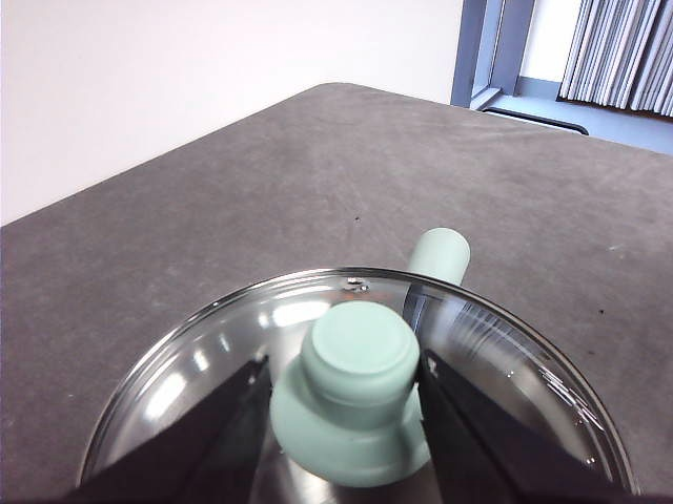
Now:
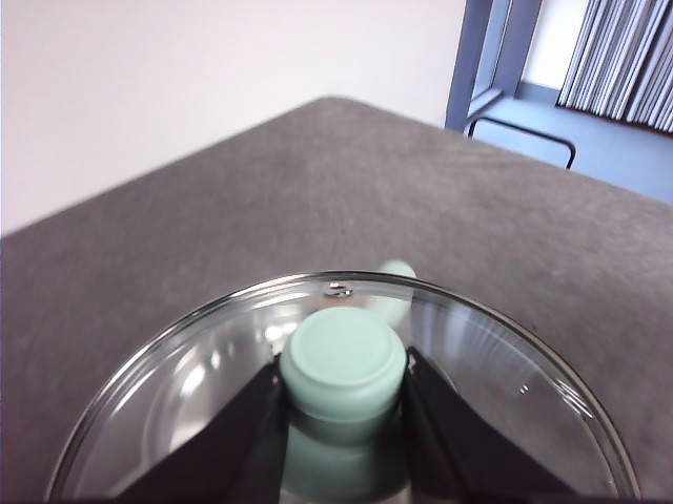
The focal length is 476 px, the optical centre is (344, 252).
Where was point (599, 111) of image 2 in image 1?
[603, 102]
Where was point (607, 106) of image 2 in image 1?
[610, 96]
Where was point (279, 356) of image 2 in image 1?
moved
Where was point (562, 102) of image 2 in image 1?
[563, 95]
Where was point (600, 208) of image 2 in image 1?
[647, 176]
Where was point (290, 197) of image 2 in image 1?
[294, 185]
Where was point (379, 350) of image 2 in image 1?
moved
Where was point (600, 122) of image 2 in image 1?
[605, 112]
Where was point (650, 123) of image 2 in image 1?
[656, 110]
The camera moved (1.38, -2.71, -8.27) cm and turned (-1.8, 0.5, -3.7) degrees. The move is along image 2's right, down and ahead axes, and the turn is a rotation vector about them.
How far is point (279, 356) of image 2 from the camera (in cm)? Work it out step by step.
Match in image 1: it moved, so can't triangulate
Depth ~ 11.3 cm
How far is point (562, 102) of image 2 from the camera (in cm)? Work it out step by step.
Match in image 1: (563, 95)
Lens distortion: small
Without the rotation = (563, 95) rotated by (1.8, -0.5, 3.7) degrees = (570, 93)
Shift in y = 93 - 102 = -9 px, too small to triangulate
Depth ~ 318.6 cm
